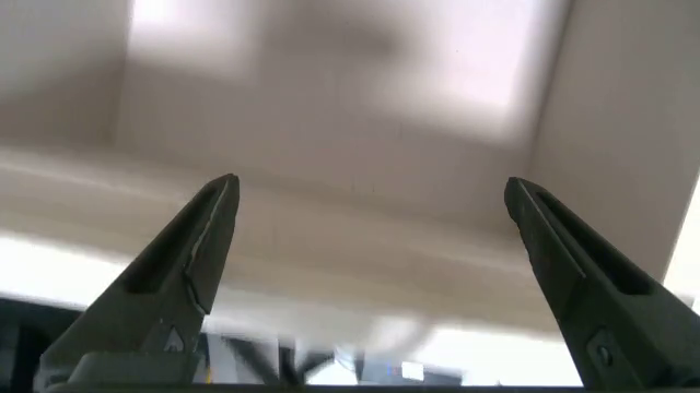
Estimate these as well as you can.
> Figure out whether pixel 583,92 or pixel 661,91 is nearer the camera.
pixel 661,91
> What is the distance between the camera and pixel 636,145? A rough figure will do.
~7 inches
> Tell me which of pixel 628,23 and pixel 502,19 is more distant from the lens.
pixel 502,19
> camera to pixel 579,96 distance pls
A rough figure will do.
~9 inches
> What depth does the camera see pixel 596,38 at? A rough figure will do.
~9 inches
